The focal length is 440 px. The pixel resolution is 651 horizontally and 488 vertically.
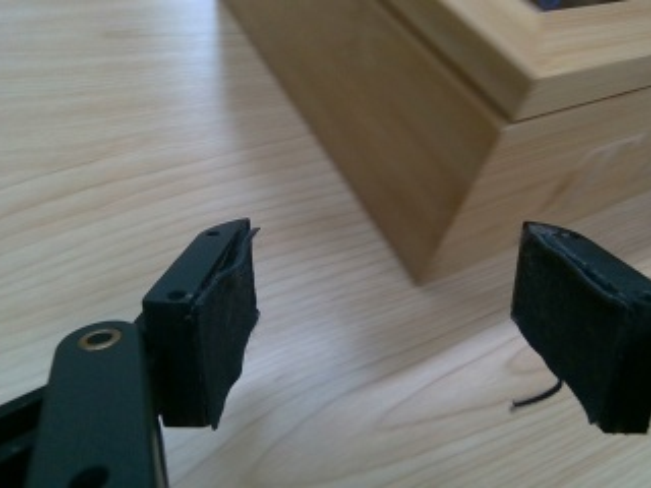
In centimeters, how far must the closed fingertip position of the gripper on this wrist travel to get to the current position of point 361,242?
5.9

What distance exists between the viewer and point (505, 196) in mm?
139

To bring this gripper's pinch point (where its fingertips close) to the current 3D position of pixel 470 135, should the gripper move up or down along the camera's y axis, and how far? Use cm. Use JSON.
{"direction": "up", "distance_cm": 3.2}

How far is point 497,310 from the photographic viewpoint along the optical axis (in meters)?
0.16

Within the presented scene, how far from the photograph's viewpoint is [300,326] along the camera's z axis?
14.7 cm

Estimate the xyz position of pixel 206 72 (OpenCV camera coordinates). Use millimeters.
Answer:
(-59, -85, 221)

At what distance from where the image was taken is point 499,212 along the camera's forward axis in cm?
14.7

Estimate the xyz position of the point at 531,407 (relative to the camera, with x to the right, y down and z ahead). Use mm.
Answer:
(67, 53, 140)

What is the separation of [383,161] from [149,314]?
0.361 ft

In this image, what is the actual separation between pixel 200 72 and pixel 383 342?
161 mm

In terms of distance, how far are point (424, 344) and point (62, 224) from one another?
5.26 inches

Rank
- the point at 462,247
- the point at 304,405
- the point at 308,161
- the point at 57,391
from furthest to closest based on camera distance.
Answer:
the point at 308,161
the point at 462,247
the point at 304,405
the point at 57,391

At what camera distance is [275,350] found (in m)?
0.14

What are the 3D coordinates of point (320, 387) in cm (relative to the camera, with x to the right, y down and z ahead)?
(-0.1, 4.4, 13.6)

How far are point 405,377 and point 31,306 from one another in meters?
0.12

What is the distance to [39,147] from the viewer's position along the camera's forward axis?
0.18 meters

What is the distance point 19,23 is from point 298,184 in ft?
0.56

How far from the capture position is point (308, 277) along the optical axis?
0.16 m

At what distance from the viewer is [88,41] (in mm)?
224

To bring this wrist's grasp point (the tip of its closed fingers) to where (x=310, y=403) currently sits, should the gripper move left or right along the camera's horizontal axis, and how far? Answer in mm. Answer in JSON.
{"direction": "left", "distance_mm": 19}

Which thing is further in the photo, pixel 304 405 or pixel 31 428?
pixel 304 405

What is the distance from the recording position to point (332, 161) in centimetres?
19.4

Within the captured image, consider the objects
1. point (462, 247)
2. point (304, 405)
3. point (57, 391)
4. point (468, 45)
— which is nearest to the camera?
point (57, 391)

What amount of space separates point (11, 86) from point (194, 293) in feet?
0.62

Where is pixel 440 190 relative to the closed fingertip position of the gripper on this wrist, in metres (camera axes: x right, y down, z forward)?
(0.022, -0.019, 0.026)

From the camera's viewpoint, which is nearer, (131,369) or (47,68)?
(131,369)

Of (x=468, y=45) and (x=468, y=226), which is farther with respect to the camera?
(x=468, y=226)
